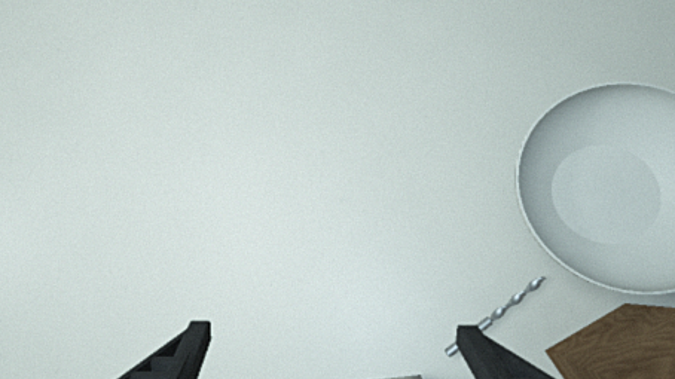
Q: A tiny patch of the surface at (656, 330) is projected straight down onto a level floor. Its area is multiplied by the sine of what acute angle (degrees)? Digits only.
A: 0
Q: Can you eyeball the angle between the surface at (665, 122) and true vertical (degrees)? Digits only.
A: 45
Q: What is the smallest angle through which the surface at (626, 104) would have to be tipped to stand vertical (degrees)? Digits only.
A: 40
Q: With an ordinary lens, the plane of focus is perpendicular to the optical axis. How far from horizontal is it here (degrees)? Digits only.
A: 12
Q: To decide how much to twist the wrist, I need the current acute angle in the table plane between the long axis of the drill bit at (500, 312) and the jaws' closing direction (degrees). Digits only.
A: 38
